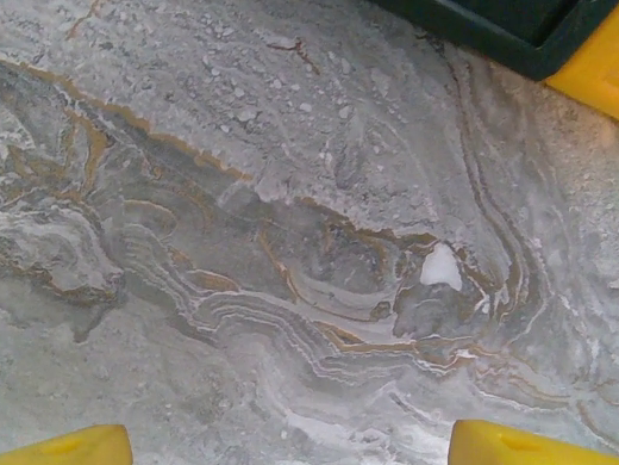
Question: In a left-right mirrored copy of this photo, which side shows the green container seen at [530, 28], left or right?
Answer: left

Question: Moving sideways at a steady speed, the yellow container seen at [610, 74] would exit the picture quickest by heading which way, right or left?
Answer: right

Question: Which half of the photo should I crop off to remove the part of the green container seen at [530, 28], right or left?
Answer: right

